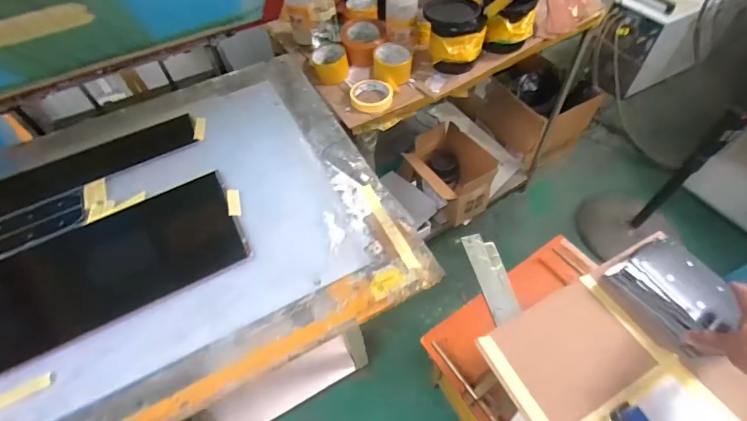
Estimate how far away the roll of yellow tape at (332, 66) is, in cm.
91.1
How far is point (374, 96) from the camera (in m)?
0.84
